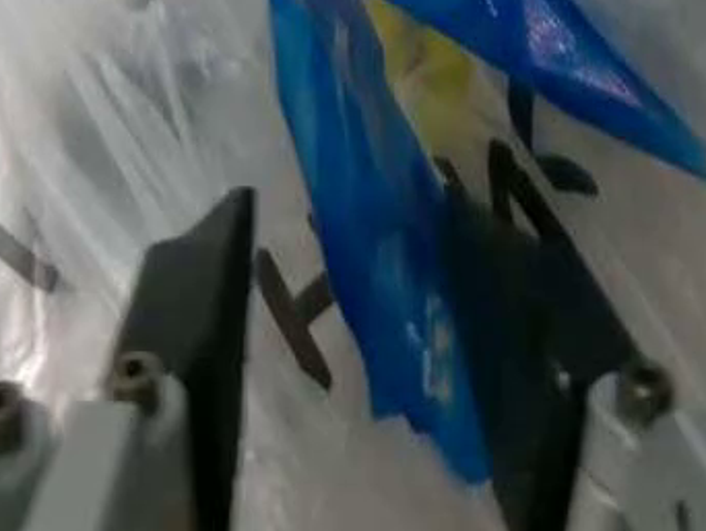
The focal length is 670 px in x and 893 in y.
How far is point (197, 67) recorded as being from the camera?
19.9 cm

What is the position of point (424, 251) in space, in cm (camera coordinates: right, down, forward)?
(1.3, -0.2, 12.5)

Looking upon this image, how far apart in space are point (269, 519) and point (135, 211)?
8.3 cm

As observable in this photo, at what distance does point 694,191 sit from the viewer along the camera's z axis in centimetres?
23.1

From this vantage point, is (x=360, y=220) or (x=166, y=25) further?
(x=166, y=25)

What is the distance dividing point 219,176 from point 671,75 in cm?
14.0

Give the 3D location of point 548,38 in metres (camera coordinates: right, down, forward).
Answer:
(0.037, -0.033, 0.131)

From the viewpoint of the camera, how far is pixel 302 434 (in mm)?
215

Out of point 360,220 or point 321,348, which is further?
point 321,348

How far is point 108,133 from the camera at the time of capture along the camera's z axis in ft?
0.608

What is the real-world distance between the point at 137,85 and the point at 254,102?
36 mm

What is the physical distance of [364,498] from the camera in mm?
227

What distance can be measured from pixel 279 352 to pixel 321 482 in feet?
0.117

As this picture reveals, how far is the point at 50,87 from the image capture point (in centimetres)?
18.0

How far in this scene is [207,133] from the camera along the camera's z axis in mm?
199

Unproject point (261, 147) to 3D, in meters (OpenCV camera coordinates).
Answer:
(-0.029, -0.028, 0.206)

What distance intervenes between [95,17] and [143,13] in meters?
0.014

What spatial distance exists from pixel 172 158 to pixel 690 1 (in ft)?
0.521

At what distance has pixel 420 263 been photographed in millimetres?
125

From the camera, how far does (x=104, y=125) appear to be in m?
0.185
